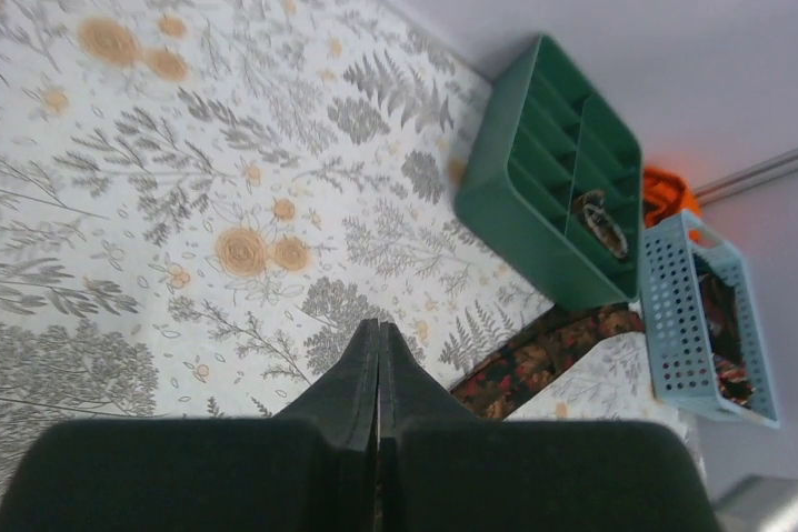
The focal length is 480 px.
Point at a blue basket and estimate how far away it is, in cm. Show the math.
Pixel: (676, 327)
Edges: (681, 212), (719, 420)
Size in the image = √((719 − 681)² + (420 − 212)²) = 211 px
Actual size ≈ 30.8 cm
Distance = focal length × actual size / size in the image = 480 × 30.8 / 211 = 70.1 cm
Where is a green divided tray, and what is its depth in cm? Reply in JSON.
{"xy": [555, 150], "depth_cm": 59.7}
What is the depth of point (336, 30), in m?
0.500
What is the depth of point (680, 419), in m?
0.694
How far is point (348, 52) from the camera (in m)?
0.501
